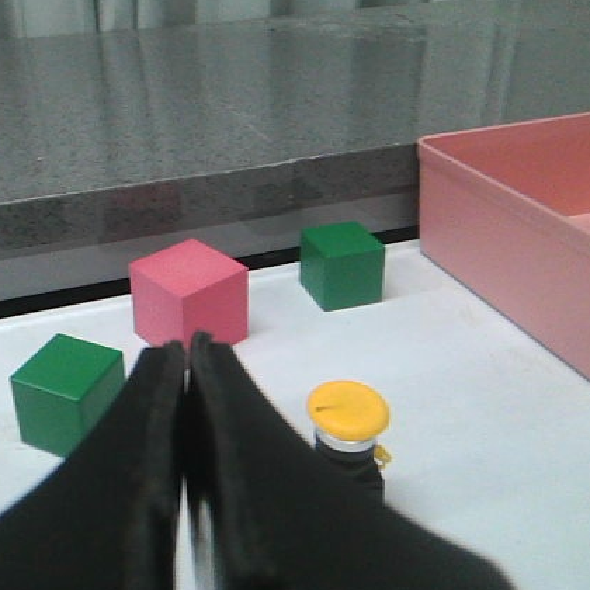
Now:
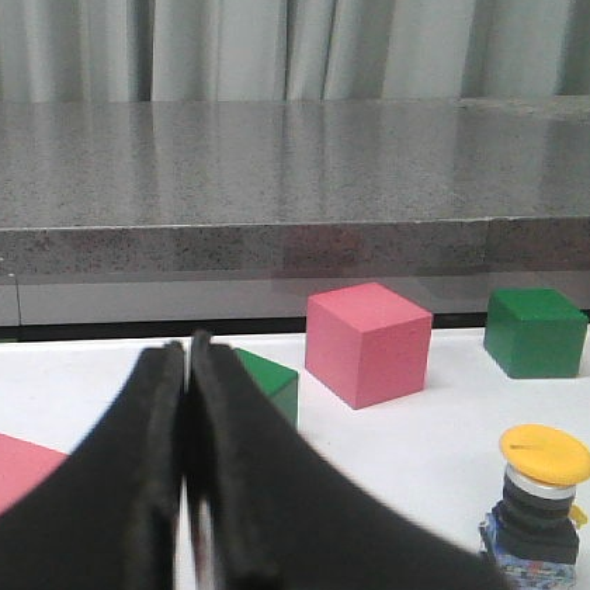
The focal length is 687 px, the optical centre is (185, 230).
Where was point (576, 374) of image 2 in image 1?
[380, 298]
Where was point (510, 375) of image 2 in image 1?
[323, 308]
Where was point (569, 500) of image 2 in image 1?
[371, 449]
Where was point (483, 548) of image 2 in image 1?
hidden
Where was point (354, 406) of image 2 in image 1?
hidden
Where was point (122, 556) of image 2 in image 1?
on the gripper
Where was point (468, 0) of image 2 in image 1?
out of view
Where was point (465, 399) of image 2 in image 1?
[285, 340]
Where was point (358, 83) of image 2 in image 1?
[171, 8]
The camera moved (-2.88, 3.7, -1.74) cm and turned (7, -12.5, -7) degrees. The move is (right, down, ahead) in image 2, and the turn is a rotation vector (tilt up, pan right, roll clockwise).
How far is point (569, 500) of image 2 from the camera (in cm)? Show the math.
In image 1: (371, 449)
Lens distortion: small
With the camera's turn undone = (371, 449) rotated by (-7, 12.5, 7) degrees = (521, 605)
Parallax in y = 605 − 500 = 105 px
Pixels from centre = 605 − 230 = 375 px
Depth = (focal length × move down − pixels from centre × move ahead) / parallax = (687 × 3.7 − 375 × (-1.74)) / 105 = (2541.9 − (-652.5)) / 105 = 3194.4 / 105 = 30.4 cm
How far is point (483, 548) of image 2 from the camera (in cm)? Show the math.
In image 1: hidden, so can't triangulate
Depth by eye ≈ 34.6 cm
